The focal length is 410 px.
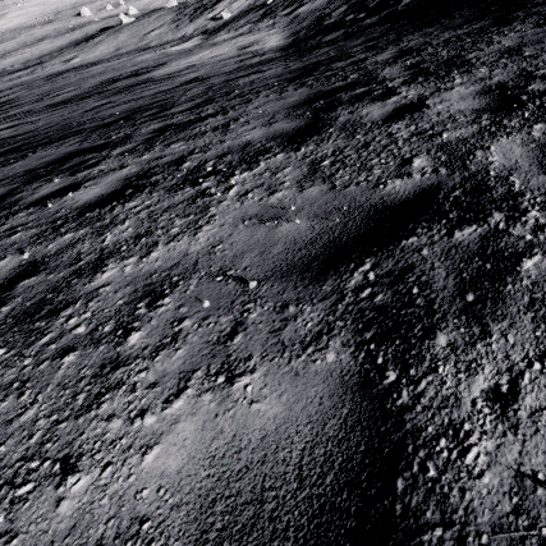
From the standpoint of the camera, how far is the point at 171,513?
1510 mm

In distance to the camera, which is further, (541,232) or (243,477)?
(541,232)

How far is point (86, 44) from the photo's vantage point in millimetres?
44370

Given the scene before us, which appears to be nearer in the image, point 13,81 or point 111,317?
point 111,317

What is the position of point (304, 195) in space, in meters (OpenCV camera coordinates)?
(0.27, -0.63, 3.20)

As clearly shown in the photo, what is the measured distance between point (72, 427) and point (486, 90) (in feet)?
15.4

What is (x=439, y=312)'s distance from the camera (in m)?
1.80

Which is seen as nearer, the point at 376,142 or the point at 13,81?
the point at 376,142

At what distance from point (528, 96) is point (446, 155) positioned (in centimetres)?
146

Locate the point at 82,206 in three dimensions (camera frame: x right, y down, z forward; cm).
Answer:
(-193, -71, 441)

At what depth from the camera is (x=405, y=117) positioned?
4.08 metres

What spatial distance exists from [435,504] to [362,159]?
2.82 metres

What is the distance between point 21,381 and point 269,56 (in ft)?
52.6

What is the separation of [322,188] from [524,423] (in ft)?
7.42

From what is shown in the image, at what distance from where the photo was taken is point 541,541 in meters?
1.10

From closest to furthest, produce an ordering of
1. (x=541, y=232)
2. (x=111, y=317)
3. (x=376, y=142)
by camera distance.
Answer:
(x=541, y=232)
(x=111, y=317)
(x=376, y=142)

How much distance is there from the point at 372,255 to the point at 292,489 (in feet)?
4.23

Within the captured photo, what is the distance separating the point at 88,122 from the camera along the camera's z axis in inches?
387

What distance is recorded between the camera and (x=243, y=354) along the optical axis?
1.98 meters

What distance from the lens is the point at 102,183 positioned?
16.2 ft

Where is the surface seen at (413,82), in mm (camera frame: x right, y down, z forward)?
(1916, -2595, 5149)

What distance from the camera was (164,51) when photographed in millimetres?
27607

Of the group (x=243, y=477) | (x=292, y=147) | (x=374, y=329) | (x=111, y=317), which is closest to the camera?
(x=243, y=477)
